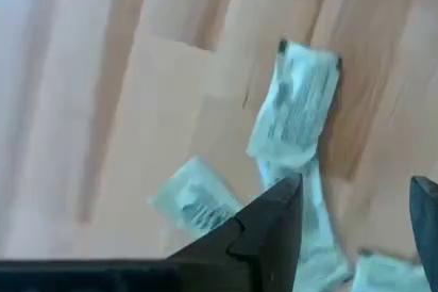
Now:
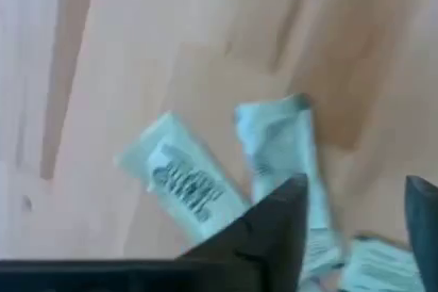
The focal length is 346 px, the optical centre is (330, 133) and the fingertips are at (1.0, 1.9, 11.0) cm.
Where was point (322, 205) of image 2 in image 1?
[329, 227]
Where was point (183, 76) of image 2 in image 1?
[207, 125]
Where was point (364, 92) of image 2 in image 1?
[359, 131]
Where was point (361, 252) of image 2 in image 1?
[366, 265]
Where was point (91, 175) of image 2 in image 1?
[125, 216]
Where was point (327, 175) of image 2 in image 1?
[332, 202]
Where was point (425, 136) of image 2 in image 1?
[411, 164]
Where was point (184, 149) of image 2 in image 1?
[209, 188]
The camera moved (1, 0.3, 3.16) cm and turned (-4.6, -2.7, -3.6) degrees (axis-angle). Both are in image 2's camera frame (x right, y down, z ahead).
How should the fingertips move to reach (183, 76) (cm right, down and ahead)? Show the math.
Same point in image 1: (207, 125)
Lens distortion: small
Corrected for the turn = (207, 125) rotated by (4.6, 2.7, 3.6) degrees = (226, 90)
Parallax in x = 226 − 183 = 43 px
Pixels from centre = 226 − 330 = -104 px
Depth = (focal length × move right − pixels from centre × move ahead) / parallax = (346 × 1 − (-104) × 3.16) / 43 = (346 − (-328.64)) / 43 = 674.64 / 43 = 15.7 cm
Right of the camera = (x − centre x) × depth / focal length = (183 − 330) × 15.7 / 346 = -6.7 cm
Down from the camera = (y − centre y) × depth / focal length = (76 − 133) × 15.7 / 346 = -2.6 cm
From the fingertips = (right, down, depth) − fingertips = (-6.7, -2.6, 15.7) − (1.0, 1.9, 11.0) = (-7.7, -4.5, 4.7) cm
Between the fingers? no
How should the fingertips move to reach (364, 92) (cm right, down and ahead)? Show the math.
Same point in image 1: (359, 131)
Lens distortion: small
Corrected for the turn = (359, 131) rotated by (4.6, 2.7, 3.6) degrees = (377, 105)
Parallax in x = 377 − 364 = 13 px
Pixels from centre = 377 − 330 = 47 px
Depth = (focal length × move right − pixels from centre × move ahead) / parallax = (346 × 1 − 47 × 3.16) / 13 = (346 − 148.52) / 13 = 197.48 / 13 = 15.2 cm
Right of the camera = (x − centre x) × depth / focal length = (364 − 330) × 15.2 / 346 = 1.5 cm
Down from the camera = (y − centre y) × depth / focal length = (92 − 133) × 15.2 / 346 = -1.8 cm
From the fingertips = (right, down, depth) − fingertips = (1.5, -1.8, 15.2) − (1.0, 1.9, 11.0) = (0.5, -3.7, 4.2) cm
Between the fingers? no
